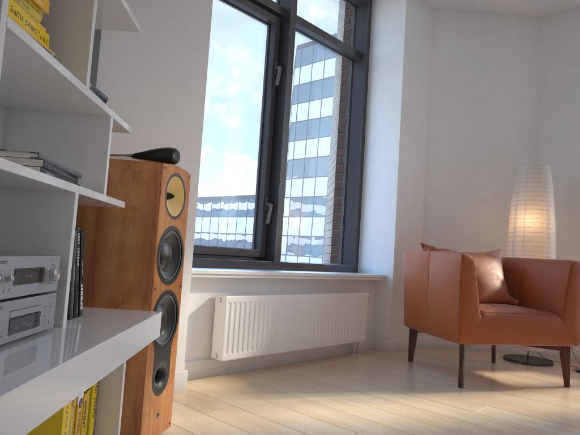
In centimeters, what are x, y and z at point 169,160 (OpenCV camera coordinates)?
(-45, -21, 187)

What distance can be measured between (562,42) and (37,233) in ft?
15.2

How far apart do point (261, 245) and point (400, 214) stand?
1253 millimetres

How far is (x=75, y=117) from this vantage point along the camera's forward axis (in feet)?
4.81

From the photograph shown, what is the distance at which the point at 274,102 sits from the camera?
3622mm

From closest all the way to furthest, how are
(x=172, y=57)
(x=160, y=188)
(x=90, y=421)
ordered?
(x=90, y=421)
(x=160, y=188)
(x=172, y=57)

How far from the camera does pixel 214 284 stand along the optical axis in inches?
113

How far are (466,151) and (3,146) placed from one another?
382cm

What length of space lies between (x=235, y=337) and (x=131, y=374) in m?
1.16

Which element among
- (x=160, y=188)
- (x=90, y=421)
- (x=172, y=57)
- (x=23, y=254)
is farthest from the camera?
(x=172, y=57)

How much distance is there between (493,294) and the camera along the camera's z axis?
329 cm

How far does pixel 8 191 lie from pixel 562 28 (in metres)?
4.69

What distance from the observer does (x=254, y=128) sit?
3536 millimetres

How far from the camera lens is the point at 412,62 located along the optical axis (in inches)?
167

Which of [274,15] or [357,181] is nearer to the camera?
[274,15]

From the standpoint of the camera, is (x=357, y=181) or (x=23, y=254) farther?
(x=357, y=181)

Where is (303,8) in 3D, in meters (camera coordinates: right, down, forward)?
(0.11, -1.63, 3.93)

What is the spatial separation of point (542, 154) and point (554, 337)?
1948 mm

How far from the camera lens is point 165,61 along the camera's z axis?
247 centimetres

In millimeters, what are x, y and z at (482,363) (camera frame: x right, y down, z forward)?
(1429, 1085, 3723)

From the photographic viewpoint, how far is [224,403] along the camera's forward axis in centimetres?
235

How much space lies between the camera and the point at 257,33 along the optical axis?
3.57m

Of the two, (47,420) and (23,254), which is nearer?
(47,420)
